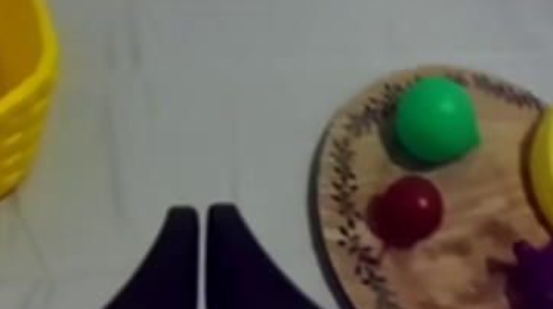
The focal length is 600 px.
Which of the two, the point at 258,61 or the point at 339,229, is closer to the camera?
the point at 339,229

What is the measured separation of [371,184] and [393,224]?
0.166 feet

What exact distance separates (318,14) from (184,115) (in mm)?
207

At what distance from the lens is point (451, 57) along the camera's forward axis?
0.63m

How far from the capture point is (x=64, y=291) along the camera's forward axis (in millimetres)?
384

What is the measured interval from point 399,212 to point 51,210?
0.845ft

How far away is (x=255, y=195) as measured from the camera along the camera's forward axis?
46.7 cm

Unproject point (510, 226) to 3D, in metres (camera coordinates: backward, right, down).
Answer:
(-0.501, 0.209, 0.065)

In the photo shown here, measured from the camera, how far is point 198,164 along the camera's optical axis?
0.47m

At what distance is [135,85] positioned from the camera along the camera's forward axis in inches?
19.94

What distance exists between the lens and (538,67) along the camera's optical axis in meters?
0.65

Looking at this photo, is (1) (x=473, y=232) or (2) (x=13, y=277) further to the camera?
(1) (x=473, y=232)

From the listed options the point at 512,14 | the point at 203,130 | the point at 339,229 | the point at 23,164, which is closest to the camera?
the point at 23,164

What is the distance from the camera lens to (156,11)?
1.859ft

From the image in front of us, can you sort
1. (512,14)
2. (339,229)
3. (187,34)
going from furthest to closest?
(512,14) > (187,34) > (339,229)

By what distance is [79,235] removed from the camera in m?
0.41

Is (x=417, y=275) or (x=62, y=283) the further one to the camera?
(x=417, y=275)

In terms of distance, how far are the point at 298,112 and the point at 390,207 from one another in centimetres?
13.2

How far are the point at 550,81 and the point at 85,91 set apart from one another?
19.97 inches

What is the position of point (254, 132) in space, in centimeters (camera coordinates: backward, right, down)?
(-50.5, -1.9, -1.9)

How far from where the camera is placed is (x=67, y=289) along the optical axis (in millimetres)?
386

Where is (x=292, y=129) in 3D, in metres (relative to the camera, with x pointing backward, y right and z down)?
(-0.515, 0.014, -0.022)

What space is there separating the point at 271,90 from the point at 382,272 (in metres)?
0.20
